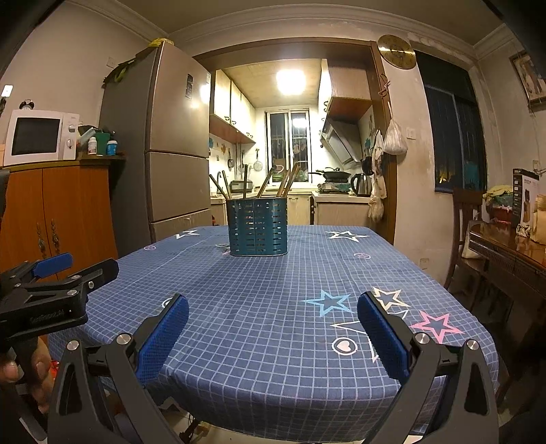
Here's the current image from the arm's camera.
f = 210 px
Give me the direct distance from the surface at (x=312, y=119) to the surface at (x=189, y=180).
9.7 feet
Quick one: depth of the surface at (x=194, y=195)?
Maybe 4.0 feet.
what is distance of the surface at (x=216, y=347) to the camera
Depth: 0.7 feet.
The surface at (x=420, y=223) — depth?
Approximately 4.2 feet.
Out of the surface at (x=202, y=225) and the surface at (x=312, y=119), which one is the farther away?
The more distant is the surface at (x=312, y=119).
In this picture, how far from the camera is the surface at (x=189, y=180)?
It's roughly 3.8 feet from the lens.
